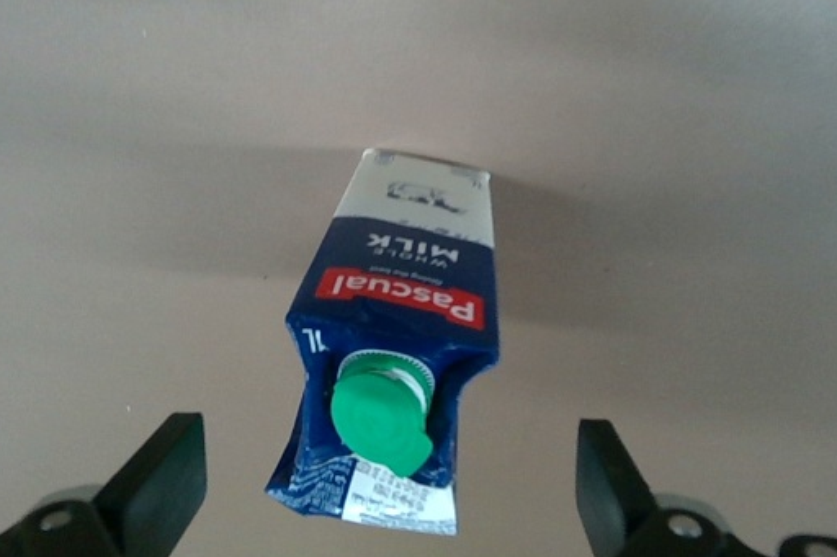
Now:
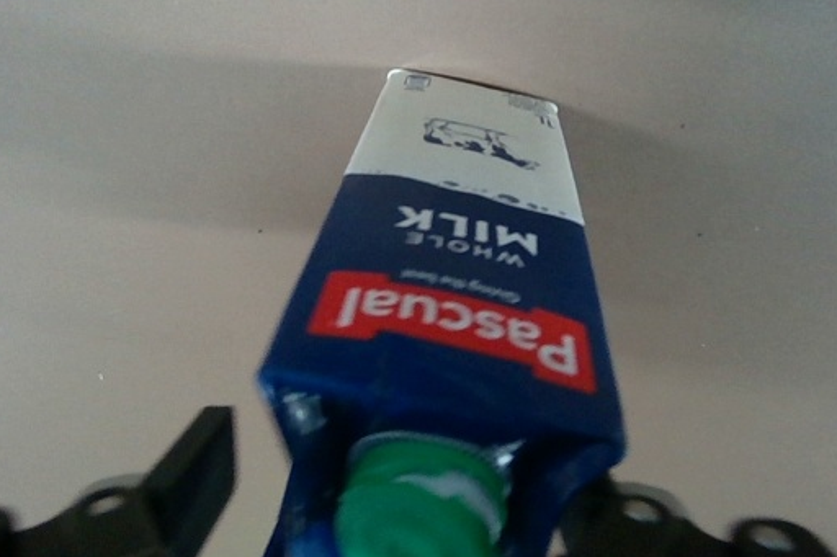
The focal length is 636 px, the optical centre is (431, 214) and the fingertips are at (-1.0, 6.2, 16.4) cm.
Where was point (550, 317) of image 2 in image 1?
[460, 292]
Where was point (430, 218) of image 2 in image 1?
[389, 240]
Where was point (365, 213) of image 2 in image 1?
[347, 237]
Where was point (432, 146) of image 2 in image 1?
[392, 199]
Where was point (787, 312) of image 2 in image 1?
[680, 332]
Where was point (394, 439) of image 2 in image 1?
[365, 353]
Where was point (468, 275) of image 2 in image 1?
[410, 270]
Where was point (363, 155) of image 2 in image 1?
[345, 205]
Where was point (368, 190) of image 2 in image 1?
[349, 225]
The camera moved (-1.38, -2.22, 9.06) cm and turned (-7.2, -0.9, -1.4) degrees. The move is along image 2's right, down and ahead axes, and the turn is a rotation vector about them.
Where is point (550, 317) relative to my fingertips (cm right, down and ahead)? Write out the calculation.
Match in image 1: (460, 292)
Lens distortion: small
Without the rotation = (460, 292) rotated by (7.2, 0.9, 1.4) degrees = (469, 213)
Disparity in y = 213 - 317 = -104 px
Pixels from centre = 213 - 214 = -1 px
Depth = (focal length * move down - pixels from centre * move ahead) / disparity = (636 * (-2.22) - (-1) * 9.06) / (-104) = (-1411.92 - (-9.06)) / (-104) = -1402.86 / (-104) = 13.5 cm
Right of the camera = (x - centre x) * depth / focal length = (550 - 431) * 13.5 / 636 = 2.5 cm
Down from the camera = (y - centre y) * depth / focal length = (317 - 214) * 13.5 / 636 = 2.2 cm
From the fingertips = (right, down, depth) - fingertips = (2.5, 2.2, 13.5) - (-1.0, 6.2, 16.4) = (3.5, -4.0, -2.9) cm
If I closed now, would that point be between the fingertips? no
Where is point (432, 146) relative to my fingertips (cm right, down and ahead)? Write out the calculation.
Match in image 1: (392, 199)
Lens distortion: small
Without the rotation = (392, 199) rotated by (7.2, 0.9, 1.4) degrees = (403, 118)
Disparity in x = 403 - 432 = -29 px
Pixels from centre = 403 - 431 = -28 px
Depth = (focal length * move right - pixels from centre * move ahead) / disparity = (636 * (-1.38) - (-28) * 9.06) / (-29) = (-877.68 - (-253.68)) / (-29) = -624 / (-29) = 21.5 cm
Right of the camera = (x - centre x) * depth / focal length = (432 - 431) * 21.5 / 636 = 0.0 cm
Down from the camera = (y - centre y) * depth / focal length = (146 - 214) * 21.5 / 636 = -2.3 cm
From the fingertips = (right, down, depth) - fingertips = (0.0, -2.3, 21.5) - (-1.0, 6.2, 16.4) = (1.0, -8.5, 5.1) cm
If I closed now, would that point be between the fingertips? no
